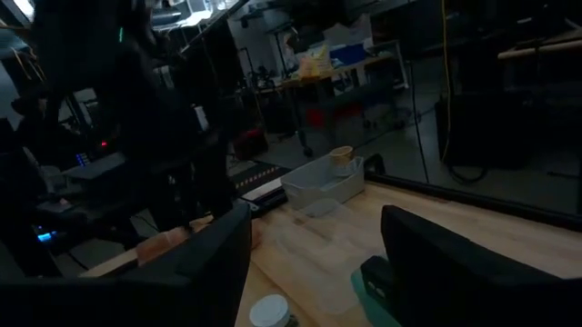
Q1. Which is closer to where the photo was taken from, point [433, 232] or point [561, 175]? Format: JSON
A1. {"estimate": "point [433, 232]"}

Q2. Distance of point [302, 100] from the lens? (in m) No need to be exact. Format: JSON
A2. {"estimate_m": 3.7}

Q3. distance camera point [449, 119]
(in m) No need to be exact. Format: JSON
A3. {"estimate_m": 2.5}

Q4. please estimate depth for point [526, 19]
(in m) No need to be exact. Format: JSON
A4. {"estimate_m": 2.2}

